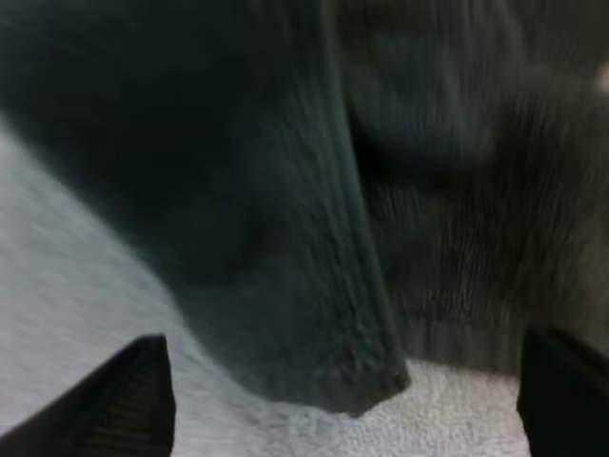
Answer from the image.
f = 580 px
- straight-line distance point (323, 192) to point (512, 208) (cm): 5
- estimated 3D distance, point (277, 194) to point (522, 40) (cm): 7
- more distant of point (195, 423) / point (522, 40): point (195, 423)
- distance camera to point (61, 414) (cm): 6
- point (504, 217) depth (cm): 14
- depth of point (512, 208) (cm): 14
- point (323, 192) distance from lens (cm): 15
